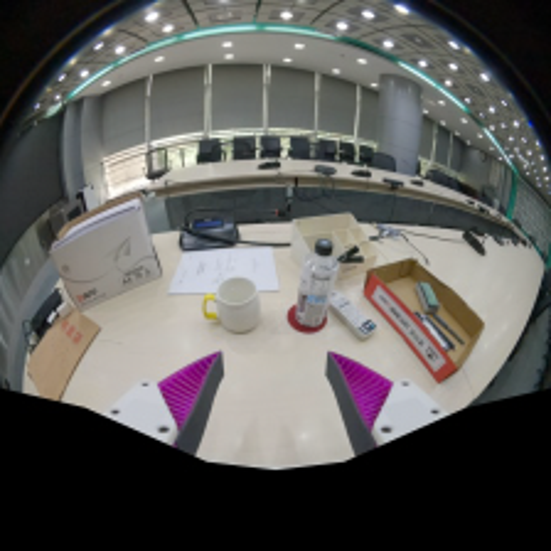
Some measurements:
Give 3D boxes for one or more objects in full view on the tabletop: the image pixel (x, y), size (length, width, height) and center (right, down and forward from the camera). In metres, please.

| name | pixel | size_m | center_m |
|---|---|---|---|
| white mug | [237, 298] | [0.114, 0.090, 0.084] | [-0.092, 0.067, 0.436] |

